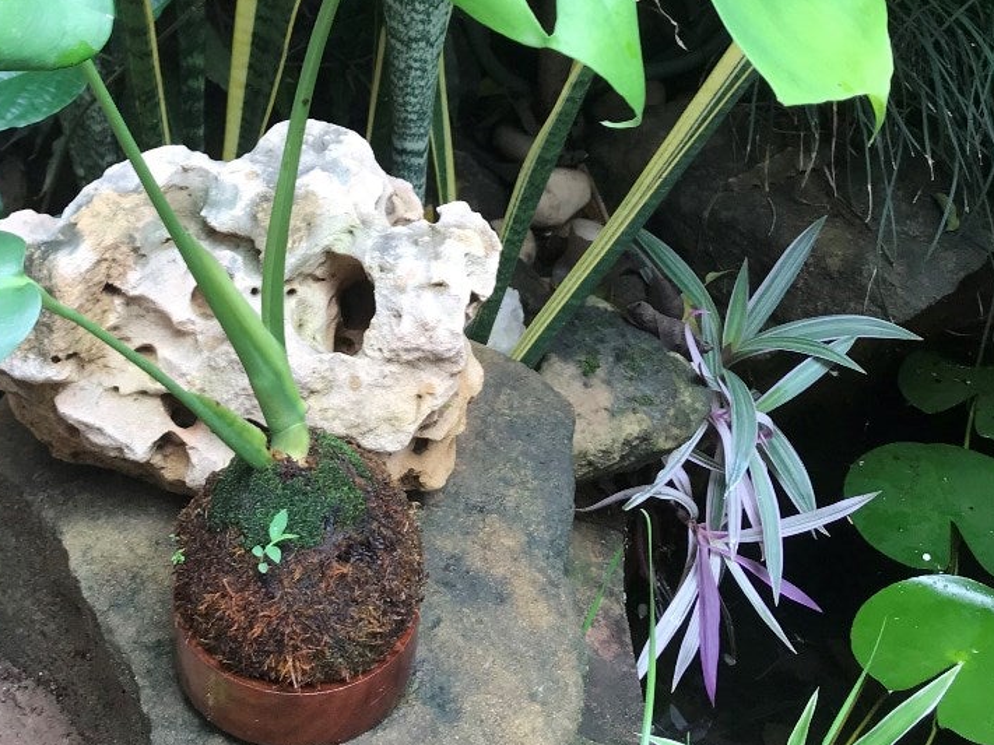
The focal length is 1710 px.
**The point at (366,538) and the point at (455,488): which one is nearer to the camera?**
the point at (366,538)

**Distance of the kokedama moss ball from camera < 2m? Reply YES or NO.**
YES

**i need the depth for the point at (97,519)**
1.029m

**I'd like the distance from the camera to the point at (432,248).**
0.985m

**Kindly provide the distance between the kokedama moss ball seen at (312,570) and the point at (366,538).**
0.038m

